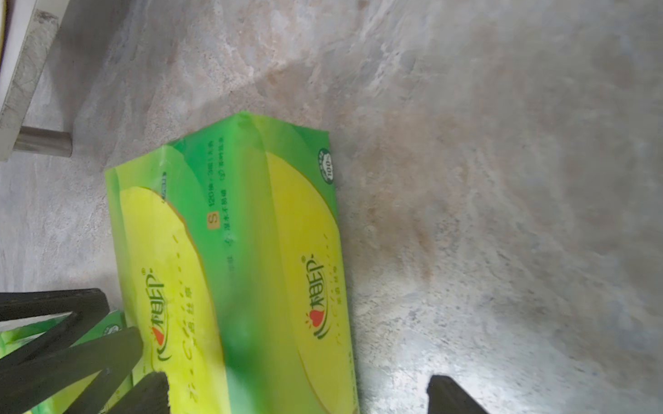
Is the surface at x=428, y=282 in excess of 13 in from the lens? Nope
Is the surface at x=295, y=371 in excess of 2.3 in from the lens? Yep
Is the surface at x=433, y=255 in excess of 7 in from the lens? Nope
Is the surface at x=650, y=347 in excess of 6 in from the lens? Nope
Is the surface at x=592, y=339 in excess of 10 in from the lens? Nope
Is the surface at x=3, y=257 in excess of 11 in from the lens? Yep
